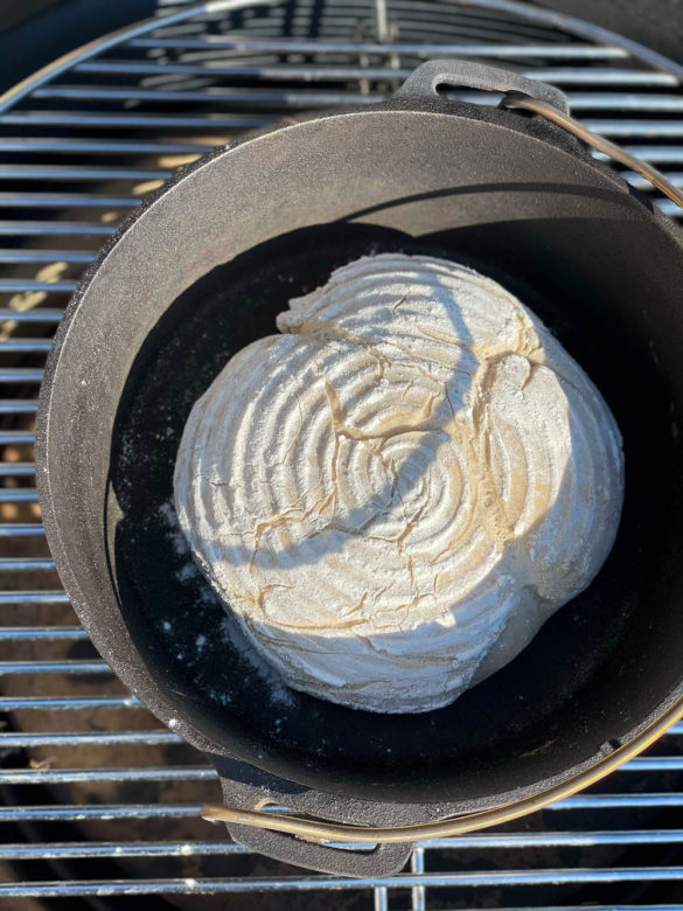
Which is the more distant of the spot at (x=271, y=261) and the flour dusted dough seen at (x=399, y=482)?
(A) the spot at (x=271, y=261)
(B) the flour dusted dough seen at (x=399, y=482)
(A) the spot at (x=271, y=261)
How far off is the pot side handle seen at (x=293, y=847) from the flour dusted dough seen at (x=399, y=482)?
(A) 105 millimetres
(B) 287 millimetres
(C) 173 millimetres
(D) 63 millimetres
(C) 173 millimetres
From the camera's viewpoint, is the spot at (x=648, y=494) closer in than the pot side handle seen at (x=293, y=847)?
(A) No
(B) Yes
(A) No
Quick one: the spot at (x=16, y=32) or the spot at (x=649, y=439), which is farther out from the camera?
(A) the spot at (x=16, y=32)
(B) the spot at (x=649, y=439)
(A) the spot at (x=16, y=32)
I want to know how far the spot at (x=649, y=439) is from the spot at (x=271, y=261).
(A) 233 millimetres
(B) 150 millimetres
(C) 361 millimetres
(A) 233 millimetres
